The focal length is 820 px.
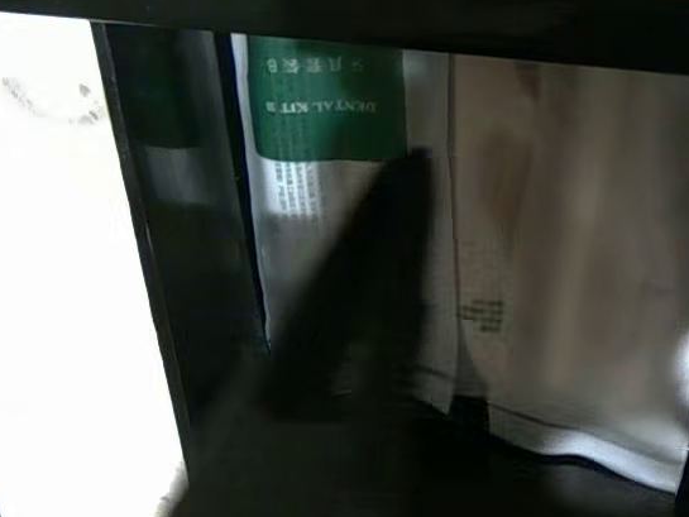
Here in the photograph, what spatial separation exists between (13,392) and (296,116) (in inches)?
5.83

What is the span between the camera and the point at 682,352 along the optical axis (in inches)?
5.74

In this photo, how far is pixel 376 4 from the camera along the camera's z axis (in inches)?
3.80

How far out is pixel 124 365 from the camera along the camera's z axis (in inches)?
9.39

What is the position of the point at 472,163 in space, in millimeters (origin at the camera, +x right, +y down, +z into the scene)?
(24, -17, 149)

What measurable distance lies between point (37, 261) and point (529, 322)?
13.1 centimetres

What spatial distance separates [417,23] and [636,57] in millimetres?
26

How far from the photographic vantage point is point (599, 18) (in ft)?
0.295

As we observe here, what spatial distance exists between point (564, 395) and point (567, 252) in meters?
0.032

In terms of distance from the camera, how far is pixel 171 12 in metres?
0.104

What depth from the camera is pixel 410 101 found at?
147mm

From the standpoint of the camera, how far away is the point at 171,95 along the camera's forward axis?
148mm

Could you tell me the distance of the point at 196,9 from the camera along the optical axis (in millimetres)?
103

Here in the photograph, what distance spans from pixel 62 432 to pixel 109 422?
0.056 feet

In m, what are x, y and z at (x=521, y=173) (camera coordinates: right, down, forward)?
(0.032, -0.015, 0.145)

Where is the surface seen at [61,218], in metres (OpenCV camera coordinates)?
(-0.067, -0.010, 0.218)

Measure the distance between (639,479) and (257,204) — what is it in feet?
0.303

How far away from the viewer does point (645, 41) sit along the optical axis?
89 mm
